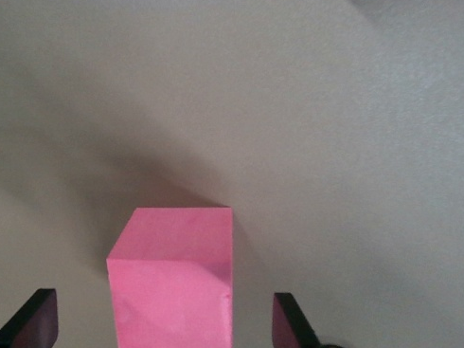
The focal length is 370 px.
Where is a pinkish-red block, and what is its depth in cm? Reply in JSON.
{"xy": [171, 286], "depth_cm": 16.7}
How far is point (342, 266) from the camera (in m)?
0.23
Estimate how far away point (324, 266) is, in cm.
22.6
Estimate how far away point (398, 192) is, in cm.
20.5
